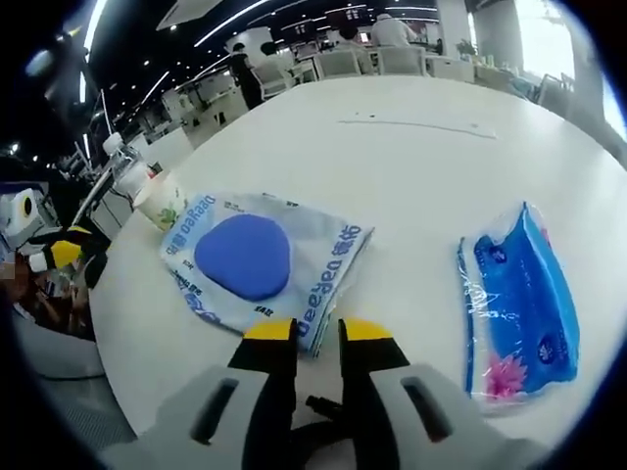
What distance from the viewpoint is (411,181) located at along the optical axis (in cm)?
19.9

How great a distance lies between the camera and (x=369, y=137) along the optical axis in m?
0.282

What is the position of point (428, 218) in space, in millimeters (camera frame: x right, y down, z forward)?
(98, -11, 164)

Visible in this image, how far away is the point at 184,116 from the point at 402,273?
5973mm

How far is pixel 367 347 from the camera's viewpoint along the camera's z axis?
0.081m

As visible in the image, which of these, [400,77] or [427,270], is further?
[400,77]

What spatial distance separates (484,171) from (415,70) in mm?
2054

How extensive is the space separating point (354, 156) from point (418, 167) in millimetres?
86

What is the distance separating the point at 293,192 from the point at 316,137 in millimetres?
145

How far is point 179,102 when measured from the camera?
3.700 m

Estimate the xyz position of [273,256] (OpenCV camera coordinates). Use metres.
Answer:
(-0.035, 0.020, 0.164)

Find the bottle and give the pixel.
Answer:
(125,171)

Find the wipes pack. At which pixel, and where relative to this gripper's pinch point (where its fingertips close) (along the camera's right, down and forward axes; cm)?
[261, 260], offset (-5.7, -3.1, 3.5)

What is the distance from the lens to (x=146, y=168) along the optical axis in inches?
8.33

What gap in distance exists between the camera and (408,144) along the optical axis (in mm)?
249

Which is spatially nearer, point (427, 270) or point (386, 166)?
point (427, 270)

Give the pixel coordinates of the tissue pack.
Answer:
[524,303]

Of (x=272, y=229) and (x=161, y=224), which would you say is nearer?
(x=272, y=229)

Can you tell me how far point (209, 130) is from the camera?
375.2cm

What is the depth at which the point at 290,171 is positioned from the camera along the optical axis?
10.56 inches
